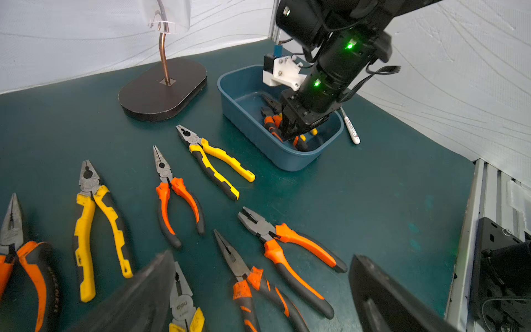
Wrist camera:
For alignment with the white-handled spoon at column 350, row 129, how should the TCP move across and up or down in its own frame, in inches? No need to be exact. 8 in to the right and 2 in down.
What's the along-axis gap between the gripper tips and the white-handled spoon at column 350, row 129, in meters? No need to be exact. 0.36 m.
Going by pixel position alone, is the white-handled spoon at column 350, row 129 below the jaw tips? No.
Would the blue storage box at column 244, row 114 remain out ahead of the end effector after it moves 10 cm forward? Yes.
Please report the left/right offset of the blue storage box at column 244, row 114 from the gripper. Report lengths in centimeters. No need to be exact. 3 cm to the left.
